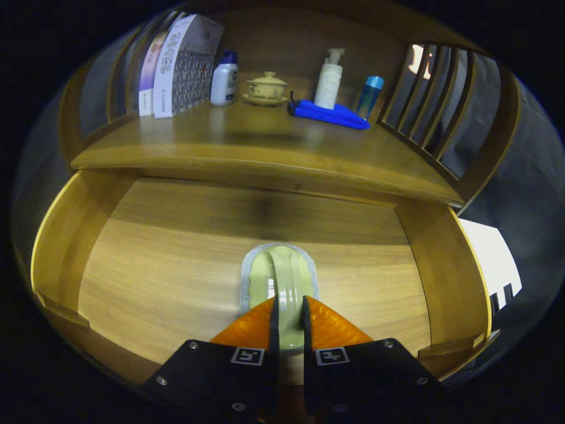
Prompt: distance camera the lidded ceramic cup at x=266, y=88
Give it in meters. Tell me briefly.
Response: 0.265 metres, roughly.

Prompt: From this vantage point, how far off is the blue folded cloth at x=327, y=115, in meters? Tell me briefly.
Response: I'd say 0.271 metres.

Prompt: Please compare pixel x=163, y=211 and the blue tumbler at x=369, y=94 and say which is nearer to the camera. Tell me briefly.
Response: Pretty sure it's pixel x=163, y=211.

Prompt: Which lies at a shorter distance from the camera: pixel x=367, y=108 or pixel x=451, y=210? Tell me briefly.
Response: That would be pixel x=451, y=210.

